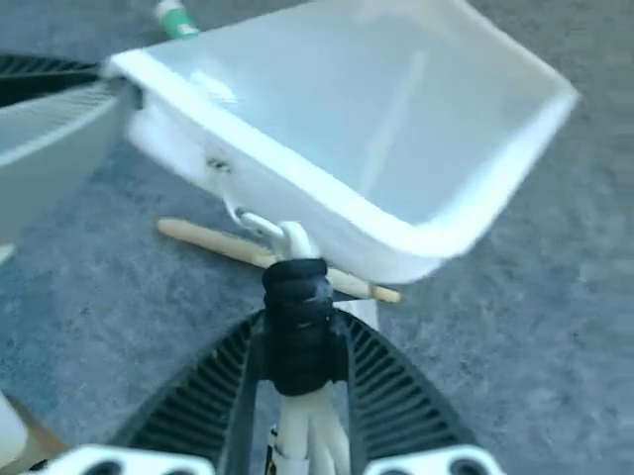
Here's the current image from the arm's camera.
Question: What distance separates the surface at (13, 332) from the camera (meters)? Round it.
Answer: The surface at (13, 332) sits about 0.24 meters away.

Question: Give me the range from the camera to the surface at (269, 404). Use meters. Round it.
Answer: 0.21 meters.

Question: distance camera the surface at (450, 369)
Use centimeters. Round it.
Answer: Maybe 21 centimeters.

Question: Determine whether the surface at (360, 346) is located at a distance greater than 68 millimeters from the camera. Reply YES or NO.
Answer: YES

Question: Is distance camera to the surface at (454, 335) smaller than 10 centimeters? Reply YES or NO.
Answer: NO

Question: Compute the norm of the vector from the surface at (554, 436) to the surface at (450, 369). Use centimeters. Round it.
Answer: They're about 5 centimeters apart.

